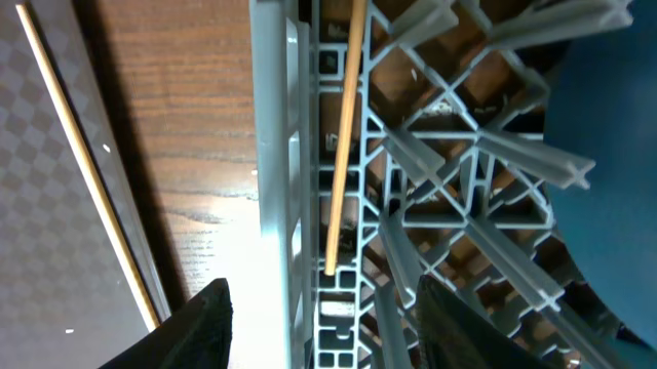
Operator: Distance from camera: which is greater, point (277,228) or point (550,187)?
Robot: Point (550,187)
Operator: Can you see whether point (199,278) or point (339,78) is farther from the camera?
Robot: Point (199,278)
Operator: I need the actual distance from point (148,77) to point (339,78), not the on-screen one.
Robot: ~11.7 centimeters
Operator: Straight-line distance, point (329,121) to point (550,187)?
Robot: ~11.7 centimeters
Operator: Estimate the true distance between point (277,228) and point (199,278).
Robot: ~15.4 centimeters
